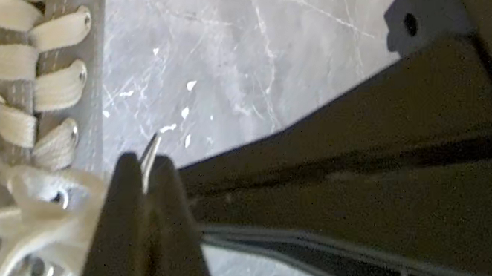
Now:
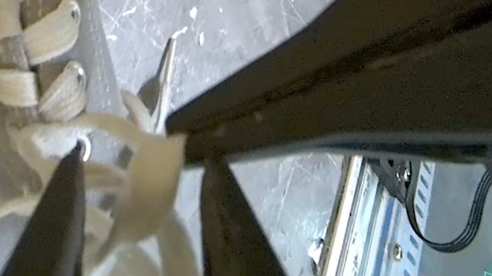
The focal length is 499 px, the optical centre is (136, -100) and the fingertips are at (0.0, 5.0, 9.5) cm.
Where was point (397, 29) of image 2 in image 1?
[357, 149]
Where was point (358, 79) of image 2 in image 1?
[318, 186]
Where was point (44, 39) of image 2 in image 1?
[51, 91]
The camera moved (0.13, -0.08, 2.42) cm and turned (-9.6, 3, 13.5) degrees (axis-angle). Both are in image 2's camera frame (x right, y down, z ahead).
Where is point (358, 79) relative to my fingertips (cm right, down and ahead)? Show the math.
In image 1: (318, 186)
Lens distortion: small
Corrected for the turn = (318, 186) rotated by (9.6, -3, -13.5) degrees = (325, 39)
Shift in y = 39 − 79 = -40 px
Pixels from centre = 39 − (-100) = 139 px
Depth = (focal length × move down − pixels from centre × move ahead) ÷ shift = (499 × (-0.08) − 139 × 2.42) ÷ (-40) = (-39.92 − 336.38) ÷ (-40) = -376.3 ÷ (-40) = 9.4 cm
Right of the camera ≈ 4.2 cm
Down from the camera ≈ 3.2 cm
From the fingertips = (right, down, depth) − fingertips = (4.2, 3.2, 9.4) − (0.0, 5.0, 9.5) = (4.2, -1.8, -0.1) cm
Between the fingers? maybe
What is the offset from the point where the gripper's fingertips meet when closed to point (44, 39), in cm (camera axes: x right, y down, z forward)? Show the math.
In image 1: (51, 91)
Lens distortion: small, but non-square pixels can throw off triangulation
Depth by eye ≈ 13.2 cm
Right of the camera ≈ -2.4 cm
Down from the camera ≈ 3.5 cm
From the fingertips = (right, down, depth) − fingertips = (-2.4, 3.5, 13.2) − (0.0, 5.0, 9.5) = (-2.4, -1.5, 3.7) cm
Between the fingers? no
